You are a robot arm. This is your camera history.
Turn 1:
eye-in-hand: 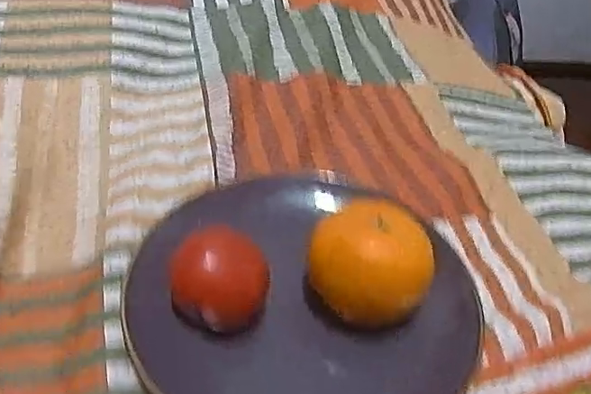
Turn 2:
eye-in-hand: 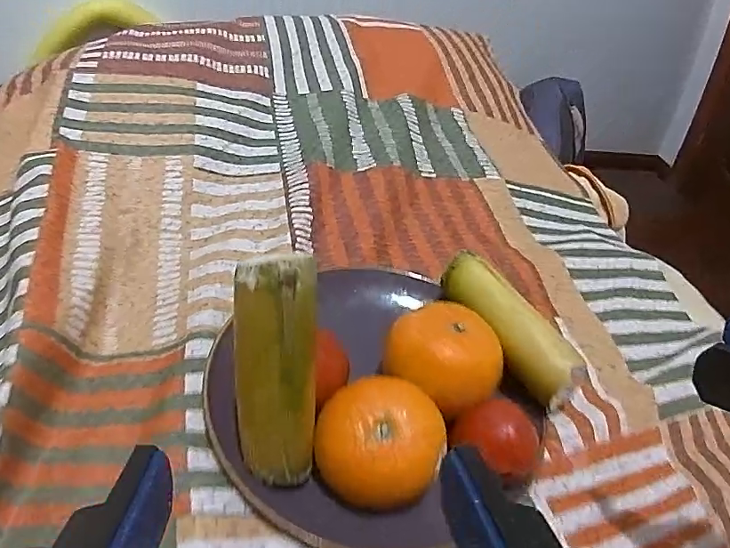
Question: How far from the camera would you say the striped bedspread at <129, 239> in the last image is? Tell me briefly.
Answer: 38.5 cm or so.

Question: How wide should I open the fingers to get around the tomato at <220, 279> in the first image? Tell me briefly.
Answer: About 5.0 cm.

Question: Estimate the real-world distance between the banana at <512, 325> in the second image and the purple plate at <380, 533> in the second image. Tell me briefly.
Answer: Best guess: 13.8 cm.

